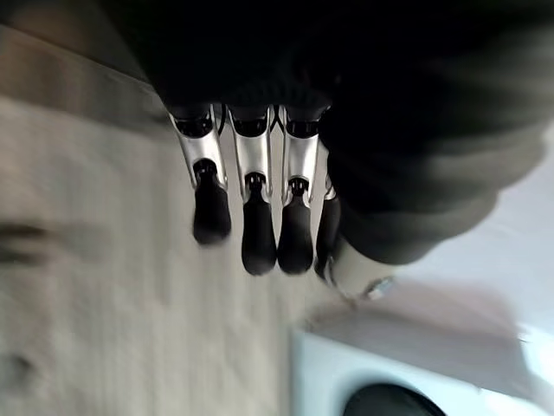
Of point 141,57 and point 317,340, the one with the larger depth is point 317,340.
The depth of point 202,399 is 34 inches.
The z-distance from the camera to point 59,383 is 22 inches.
